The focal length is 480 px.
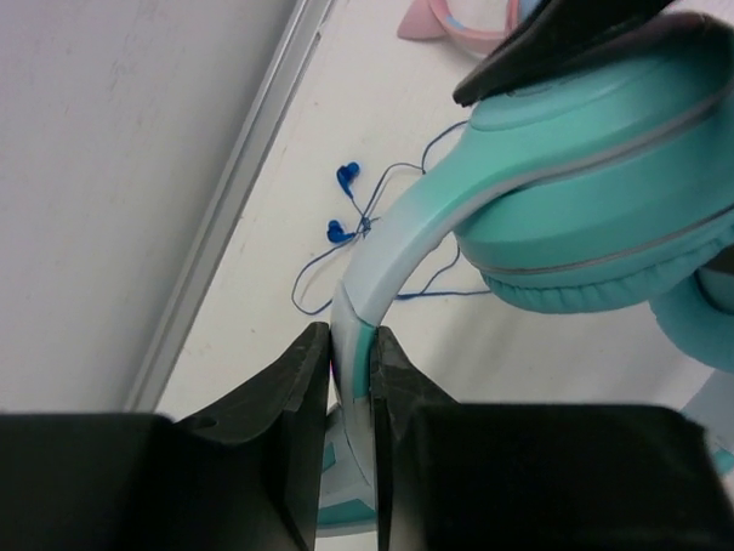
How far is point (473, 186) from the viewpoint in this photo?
11.3 cm

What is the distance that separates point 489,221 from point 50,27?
39.7 centimetres

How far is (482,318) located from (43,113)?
39.9 centimetres

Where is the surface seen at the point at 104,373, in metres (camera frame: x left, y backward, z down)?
(0.315, -0.563, 0.117)

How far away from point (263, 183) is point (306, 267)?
0.104 metres

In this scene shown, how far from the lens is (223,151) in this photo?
0.548 m

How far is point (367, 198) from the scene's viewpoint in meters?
0.457

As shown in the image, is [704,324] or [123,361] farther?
[123,361]

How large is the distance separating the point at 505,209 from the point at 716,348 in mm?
108

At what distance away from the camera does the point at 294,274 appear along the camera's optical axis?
0.486 metres

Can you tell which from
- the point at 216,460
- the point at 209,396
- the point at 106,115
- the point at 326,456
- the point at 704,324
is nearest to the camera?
the point at 216,460

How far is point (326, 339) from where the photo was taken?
0.435 ft

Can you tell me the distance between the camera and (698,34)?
4.08 inches

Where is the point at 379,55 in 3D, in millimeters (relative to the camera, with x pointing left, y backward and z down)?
(-12, -456, -211)

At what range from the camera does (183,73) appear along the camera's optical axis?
0.464 meters

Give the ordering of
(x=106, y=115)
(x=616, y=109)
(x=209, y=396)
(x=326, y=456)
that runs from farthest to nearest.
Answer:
(x=209, y=396)
(x=106, y=115)
(x=326, y=456)
(x=616, y=109)

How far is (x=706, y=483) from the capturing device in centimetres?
3.1

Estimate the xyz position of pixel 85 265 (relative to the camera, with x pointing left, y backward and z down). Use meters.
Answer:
(0.285, -0.476, -0.010)

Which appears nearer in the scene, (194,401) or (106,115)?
(106,115)

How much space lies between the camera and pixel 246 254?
51.0cm

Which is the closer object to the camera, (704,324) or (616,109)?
(616,109)

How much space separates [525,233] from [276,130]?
44.4 centimetres

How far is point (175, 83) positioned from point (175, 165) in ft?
0.280
